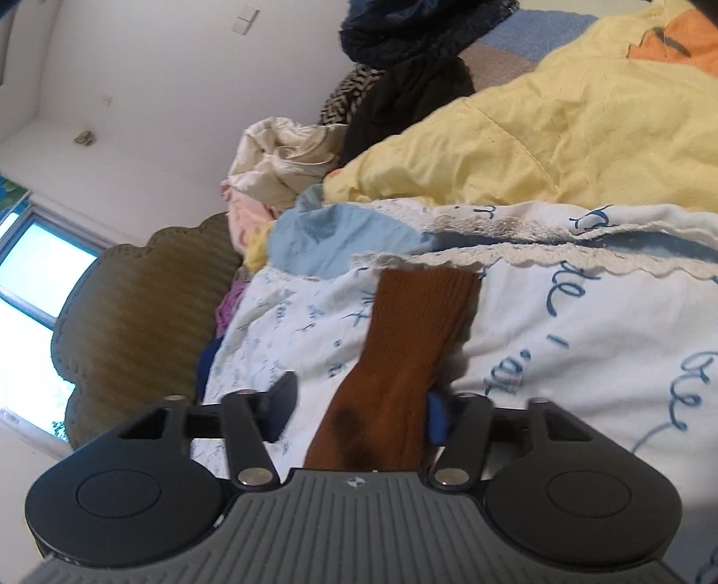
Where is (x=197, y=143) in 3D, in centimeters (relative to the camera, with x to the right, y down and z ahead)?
(-100.7, -100.6, 180.1)

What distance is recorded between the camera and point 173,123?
1695mm

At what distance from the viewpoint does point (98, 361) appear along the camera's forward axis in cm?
113.3

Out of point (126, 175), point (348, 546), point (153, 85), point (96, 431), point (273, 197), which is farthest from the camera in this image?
point (126, 175)

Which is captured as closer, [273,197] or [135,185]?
[273,197]

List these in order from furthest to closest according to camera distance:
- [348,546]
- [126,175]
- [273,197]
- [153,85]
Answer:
[126,175] > [153,85] > [273,197] > [348,546]

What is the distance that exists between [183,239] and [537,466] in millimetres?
2025

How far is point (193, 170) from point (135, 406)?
5.080 ft

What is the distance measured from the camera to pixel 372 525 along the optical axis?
0.045 meters

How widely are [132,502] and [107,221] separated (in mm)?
2105

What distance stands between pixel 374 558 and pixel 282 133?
71.3 centimetres

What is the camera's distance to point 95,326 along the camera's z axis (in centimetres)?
120.0

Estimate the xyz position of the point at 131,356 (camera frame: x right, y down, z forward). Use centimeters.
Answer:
(-100.1, 25.1, 124.3)

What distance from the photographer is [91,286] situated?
127.5 centimetres

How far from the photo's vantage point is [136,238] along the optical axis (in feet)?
5.230

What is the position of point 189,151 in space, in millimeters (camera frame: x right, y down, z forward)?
(-1083, -976, 1841)

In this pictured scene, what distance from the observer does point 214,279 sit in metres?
1.733

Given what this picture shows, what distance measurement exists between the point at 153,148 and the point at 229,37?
935 mm

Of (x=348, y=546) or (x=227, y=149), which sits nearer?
(x=348, y=546)

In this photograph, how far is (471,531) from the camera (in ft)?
0.137

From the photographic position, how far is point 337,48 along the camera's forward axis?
1.376 meters

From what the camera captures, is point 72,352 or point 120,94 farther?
point 120,94

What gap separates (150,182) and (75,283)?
0.928 m
